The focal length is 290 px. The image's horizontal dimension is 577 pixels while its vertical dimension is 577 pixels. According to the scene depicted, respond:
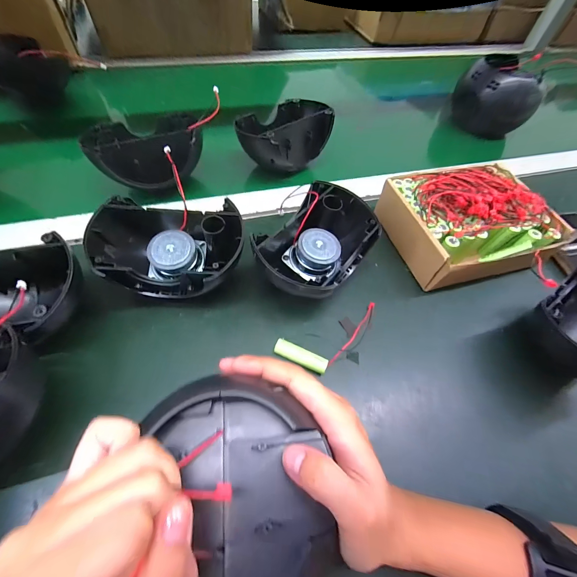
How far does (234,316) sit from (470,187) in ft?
0.930

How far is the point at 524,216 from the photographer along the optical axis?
299 mm

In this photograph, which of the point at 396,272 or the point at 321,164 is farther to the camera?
the point at 321,164

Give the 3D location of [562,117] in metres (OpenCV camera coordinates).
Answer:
(0.951, -0.592, 0.991)

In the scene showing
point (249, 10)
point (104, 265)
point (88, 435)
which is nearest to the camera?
point (88, 435)

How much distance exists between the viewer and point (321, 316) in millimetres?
297

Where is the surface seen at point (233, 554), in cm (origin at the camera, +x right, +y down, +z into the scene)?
(-2.7, 13.2, 14.2)

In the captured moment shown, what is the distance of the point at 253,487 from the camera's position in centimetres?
15.7

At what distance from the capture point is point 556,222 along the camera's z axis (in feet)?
1.026

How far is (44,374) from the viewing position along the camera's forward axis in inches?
9.03

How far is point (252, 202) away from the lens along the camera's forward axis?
37.3 cm

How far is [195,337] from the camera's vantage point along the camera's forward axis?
282 millimetres

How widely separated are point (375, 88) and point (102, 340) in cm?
85.4

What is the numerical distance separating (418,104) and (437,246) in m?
0.640

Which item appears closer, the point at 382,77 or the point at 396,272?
the point at 396,272

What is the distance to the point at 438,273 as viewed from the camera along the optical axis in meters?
0.292

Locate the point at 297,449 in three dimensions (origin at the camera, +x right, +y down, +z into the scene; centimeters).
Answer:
(0.5, 8.6, 15.4)

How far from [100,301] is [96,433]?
0.155 metres

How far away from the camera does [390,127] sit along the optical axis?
2.540 feet

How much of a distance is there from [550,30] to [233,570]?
3.898 feet

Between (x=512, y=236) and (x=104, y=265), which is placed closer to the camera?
(x=104, y=265)

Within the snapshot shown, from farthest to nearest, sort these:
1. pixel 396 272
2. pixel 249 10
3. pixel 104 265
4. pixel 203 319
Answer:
pixel 249 10, pixel 396 272, pixel 203 319, pixel 104 265

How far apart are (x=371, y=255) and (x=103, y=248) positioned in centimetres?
28.2
